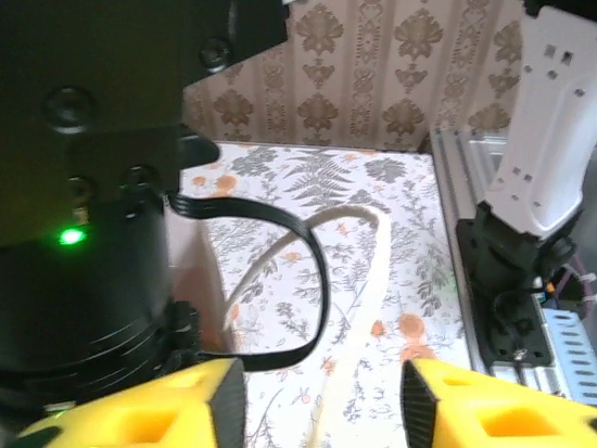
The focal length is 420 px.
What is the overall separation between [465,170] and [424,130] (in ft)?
0.376

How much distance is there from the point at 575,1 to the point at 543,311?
35.2 centimetres

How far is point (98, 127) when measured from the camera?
0.064 m

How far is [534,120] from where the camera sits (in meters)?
0.279

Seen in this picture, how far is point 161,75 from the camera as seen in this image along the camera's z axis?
0.063 metres

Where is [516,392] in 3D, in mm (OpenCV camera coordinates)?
(38, 29, 71)

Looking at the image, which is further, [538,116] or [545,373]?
[545,373]

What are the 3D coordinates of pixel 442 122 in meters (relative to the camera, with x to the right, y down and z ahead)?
(0.238, -0.168, 0.687)

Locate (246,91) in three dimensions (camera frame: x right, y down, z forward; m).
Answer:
(-0.083, -0.215, 0.689)

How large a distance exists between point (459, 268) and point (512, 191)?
7.10 inches

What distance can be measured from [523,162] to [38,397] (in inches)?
12.72

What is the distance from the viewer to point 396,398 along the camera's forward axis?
0.399 m

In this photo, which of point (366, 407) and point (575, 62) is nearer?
point (575, 62)

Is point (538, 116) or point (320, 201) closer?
point (538, 116)

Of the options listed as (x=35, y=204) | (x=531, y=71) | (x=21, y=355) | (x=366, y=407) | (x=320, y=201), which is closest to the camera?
(x=35, y=204)

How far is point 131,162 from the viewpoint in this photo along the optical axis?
7.6 cm

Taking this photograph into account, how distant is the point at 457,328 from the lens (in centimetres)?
44.9

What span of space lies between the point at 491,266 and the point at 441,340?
0.094 meters

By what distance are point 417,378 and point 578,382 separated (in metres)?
0.428

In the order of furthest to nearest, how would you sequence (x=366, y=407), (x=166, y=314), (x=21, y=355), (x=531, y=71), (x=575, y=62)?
(x=366, y=407), (x=531, y=71), (x=575, y=62), (x=166, y=314), (x=21, y=355)

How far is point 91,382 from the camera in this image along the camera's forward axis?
0.115 meters

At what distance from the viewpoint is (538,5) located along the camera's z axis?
226 mm

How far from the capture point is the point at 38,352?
10.5 centimetres
